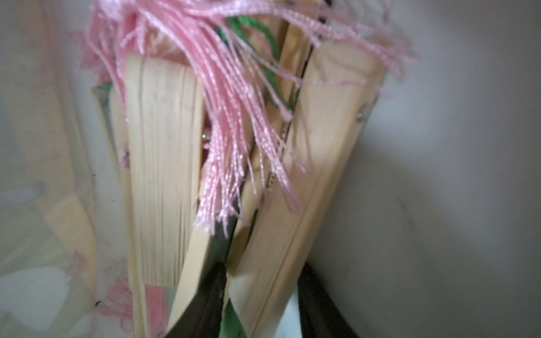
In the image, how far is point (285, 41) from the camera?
0.209 feet

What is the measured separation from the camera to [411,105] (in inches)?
2.38

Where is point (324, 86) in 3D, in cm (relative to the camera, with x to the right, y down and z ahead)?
(2.1, -2.5, 6.5)

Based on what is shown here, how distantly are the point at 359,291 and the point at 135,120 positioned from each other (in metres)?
0.111

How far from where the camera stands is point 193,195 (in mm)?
82

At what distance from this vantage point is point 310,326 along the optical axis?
3.07 inches

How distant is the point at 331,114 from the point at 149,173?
77mm

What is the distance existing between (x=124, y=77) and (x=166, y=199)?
0.155ft

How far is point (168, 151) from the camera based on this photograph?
0.254 ft

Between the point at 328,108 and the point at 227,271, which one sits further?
the point at 227,271

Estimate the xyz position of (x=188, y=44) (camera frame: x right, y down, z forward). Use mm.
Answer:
(-25, -37, 62)

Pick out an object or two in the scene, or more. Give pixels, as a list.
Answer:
- pink tassel (233, 132)

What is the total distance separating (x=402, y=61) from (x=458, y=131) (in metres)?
0.026

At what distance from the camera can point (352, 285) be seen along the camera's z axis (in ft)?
0.270

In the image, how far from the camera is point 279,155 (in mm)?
74

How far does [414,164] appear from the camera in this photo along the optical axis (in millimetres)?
62
